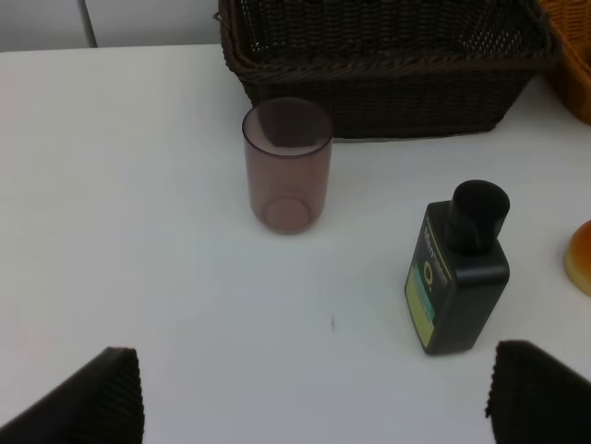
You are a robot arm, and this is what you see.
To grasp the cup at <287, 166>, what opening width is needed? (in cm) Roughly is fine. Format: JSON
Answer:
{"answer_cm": 6}
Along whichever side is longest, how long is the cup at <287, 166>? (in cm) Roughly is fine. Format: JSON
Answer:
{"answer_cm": 11}
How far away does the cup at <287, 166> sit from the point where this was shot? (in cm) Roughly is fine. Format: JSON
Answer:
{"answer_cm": 40}
